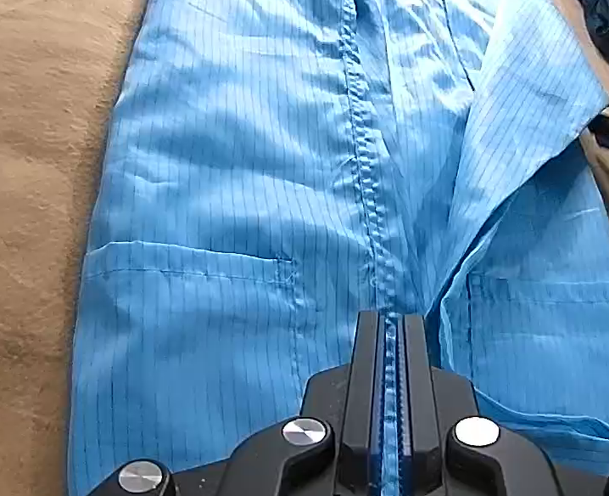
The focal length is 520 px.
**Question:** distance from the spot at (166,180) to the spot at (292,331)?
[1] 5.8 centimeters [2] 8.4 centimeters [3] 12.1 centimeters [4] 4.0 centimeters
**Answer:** 2

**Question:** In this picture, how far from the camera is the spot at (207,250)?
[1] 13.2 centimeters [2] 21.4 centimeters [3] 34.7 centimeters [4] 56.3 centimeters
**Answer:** 2

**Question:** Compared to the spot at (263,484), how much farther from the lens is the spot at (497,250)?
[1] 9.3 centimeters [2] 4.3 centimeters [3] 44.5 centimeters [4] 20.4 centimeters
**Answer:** 4

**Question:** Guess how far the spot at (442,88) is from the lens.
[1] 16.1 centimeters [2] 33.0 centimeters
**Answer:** 2

